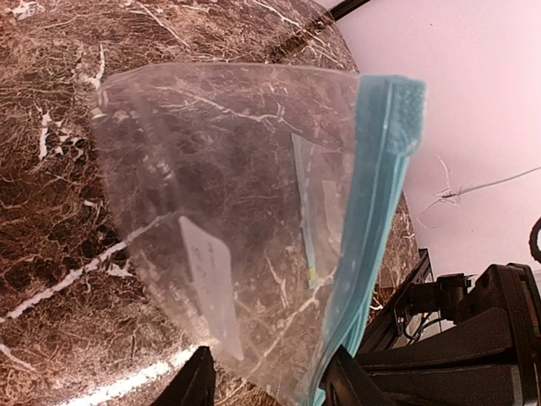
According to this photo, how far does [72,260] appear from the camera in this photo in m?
0.174

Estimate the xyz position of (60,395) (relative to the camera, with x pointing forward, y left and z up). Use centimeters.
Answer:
(13.7, 14.2, -13.4)

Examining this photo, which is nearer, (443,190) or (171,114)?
(171,114)

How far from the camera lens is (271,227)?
0.315m

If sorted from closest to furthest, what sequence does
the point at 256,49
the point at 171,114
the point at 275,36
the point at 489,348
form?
1. the point at 489,348
2. the point at 171,114
3. the point at 256,49
4. the point at 275,36

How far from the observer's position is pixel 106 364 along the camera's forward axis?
0.168 m

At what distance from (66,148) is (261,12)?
0.400 meters

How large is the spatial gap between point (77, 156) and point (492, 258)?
0.834m

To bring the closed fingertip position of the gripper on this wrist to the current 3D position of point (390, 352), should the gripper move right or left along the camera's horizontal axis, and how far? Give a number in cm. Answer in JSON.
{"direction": "right", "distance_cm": 4.7}

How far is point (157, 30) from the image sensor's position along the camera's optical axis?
0.883ft

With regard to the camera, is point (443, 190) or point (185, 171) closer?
point (185, 171)

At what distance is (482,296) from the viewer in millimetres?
108

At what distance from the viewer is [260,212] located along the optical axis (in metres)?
0.309

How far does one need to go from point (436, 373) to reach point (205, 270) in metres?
0.203

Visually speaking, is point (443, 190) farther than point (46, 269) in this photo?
Yes

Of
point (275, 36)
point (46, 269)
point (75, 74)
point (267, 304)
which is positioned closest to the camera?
point (46, 269)

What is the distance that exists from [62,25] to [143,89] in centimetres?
11.0

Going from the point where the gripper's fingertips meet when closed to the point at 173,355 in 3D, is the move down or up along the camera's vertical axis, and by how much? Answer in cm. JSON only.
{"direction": "down", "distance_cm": 6.9}

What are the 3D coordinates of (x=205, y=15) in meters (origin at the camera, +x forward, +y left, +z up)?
(0.327, 0.077, 0.251)

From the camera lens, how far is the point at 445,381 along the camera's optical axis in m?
0.076

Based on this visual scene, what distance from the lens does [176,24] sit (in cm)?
29.0

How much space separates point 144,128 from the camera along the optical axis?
23.8 cm

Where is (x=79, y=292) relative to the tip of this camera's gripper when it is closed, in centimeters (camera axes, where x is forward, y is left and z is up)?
(7.9, 13.3, -0.9)

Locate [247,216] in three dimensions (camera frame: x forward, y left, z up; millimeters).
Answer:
(295, 16, -13)

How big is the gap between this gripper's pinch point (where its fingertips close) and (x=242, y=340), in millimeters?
178

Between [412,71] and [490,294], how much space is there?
719 millimetres

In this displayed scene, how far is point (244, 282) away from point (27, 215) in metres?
0.200
